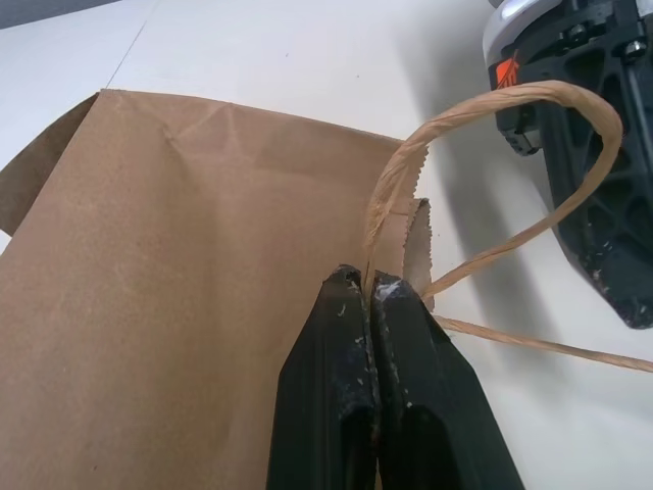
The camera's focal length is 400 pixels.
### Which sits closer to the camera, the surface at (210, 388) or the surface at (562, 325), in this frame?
the surface at (210, 388)

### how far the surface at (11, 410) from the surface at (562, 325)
0.18 m

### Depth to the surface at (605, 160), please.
0.09 m

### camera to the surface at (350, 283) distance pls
0.08 m

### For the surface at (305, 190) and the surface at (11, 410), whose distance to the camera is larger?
the surface at (305, 190)

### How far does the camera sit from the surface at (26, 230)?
0.11 m

